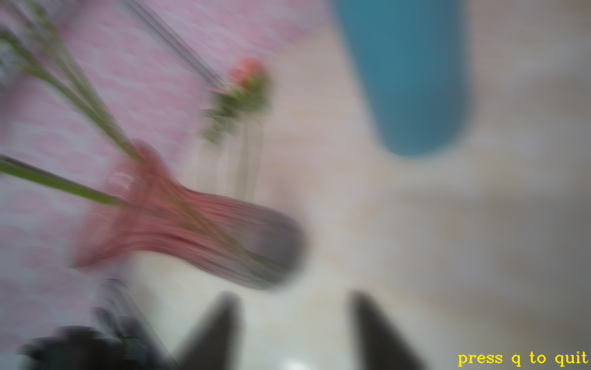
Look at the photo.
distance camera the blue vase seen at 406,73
About 16.0 cm

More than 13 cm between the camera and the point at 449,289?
Yes

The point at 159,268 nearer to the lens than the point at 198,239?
No

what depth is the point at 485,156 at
About 21.2 cm

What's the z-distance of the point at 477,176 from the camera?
About 20.9 cm

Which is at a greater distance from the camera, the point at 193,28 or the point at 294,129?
The point at 193,28

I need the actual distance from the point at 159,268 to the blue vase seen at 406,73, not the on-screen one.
About 59.8 cm

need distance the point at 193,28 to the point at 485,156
About 80.8 cm

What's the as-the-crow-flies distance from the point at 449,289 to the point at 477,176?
About 10.9 cm

